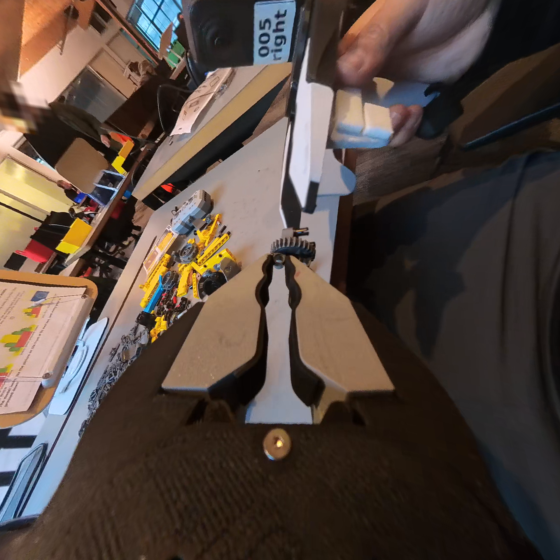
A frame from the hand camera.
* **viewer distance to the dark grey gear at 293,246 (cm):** 13.9
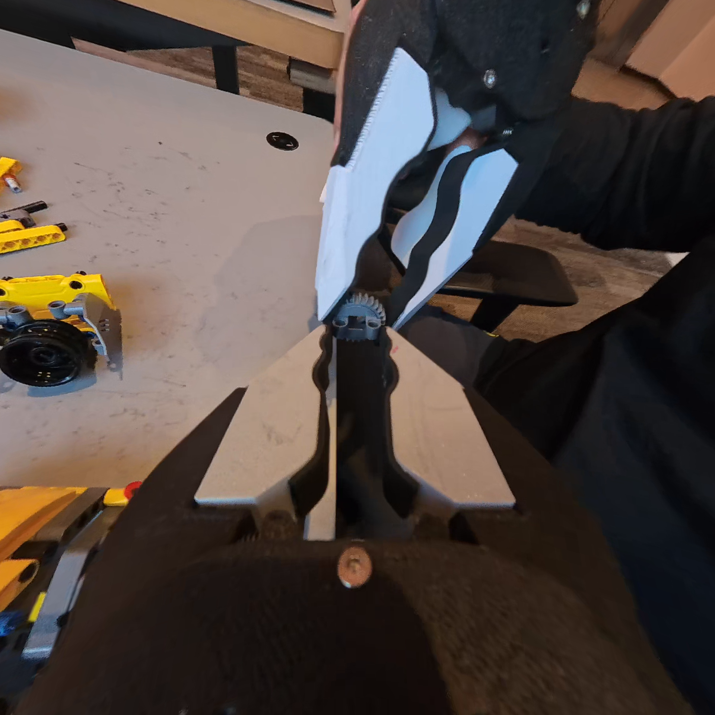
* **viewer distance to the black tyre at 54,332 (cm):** 15.6
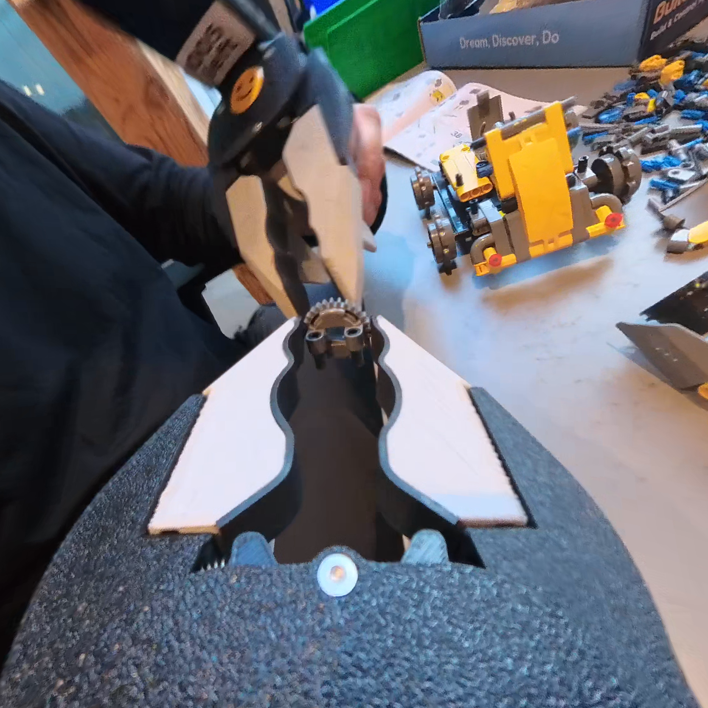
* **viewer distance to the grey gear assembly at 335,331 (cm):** 14.5
